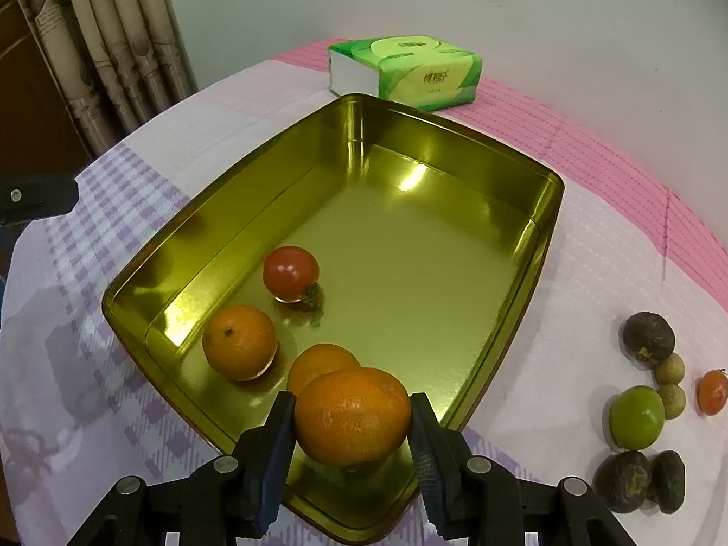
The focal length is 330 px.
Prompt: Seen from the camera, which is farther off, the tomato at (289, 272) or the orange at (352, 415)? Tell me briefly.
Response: Looks like the tomato.

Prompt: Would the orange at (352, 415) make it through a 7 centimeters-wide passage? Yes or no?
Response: Yes.

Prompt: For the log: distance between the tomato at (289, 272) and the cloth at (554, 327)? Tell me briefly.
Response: Straight line: 16.1 centimeters.

